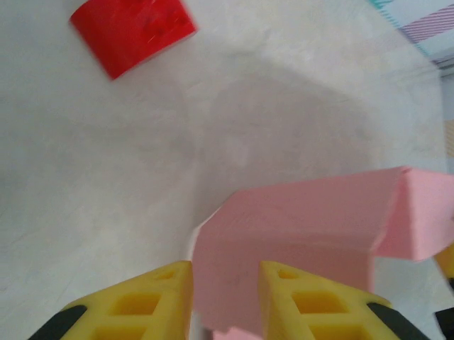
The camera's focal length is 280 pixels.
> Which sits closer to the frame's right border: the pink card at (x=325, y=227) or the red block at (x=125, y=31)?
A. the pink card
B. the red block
A. the pink card
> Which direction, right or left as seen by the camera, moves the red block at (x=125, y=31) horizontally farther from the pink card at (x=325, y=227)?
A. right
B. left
B. left
